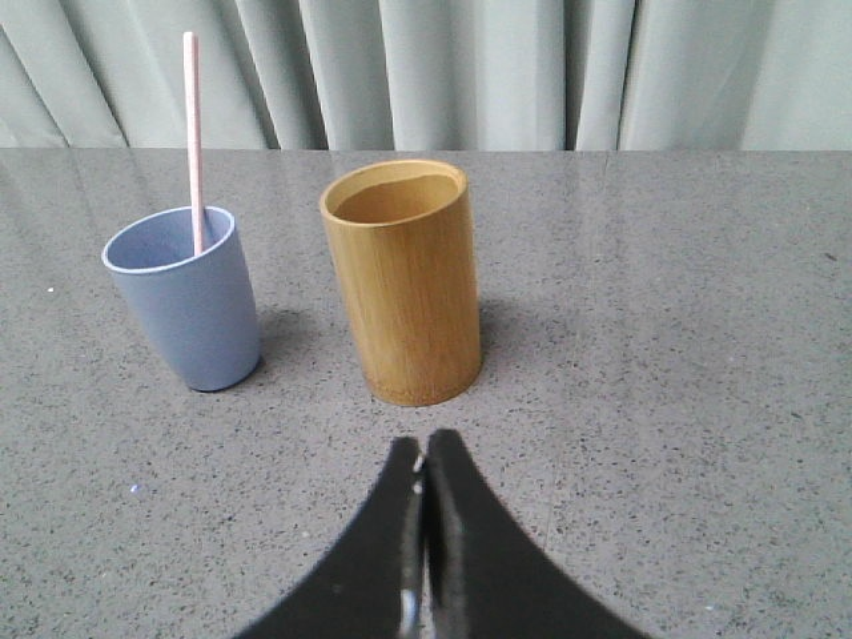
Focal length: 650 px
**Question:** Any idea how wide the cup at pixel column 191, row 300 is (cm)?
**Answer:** approx. 6.8 centimeters

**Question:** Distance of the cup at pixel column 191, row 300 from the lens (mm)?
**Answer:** approx. 381 millimeters

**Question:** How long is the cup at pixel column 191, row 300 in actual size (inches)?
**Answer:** approx. 4.7 inches

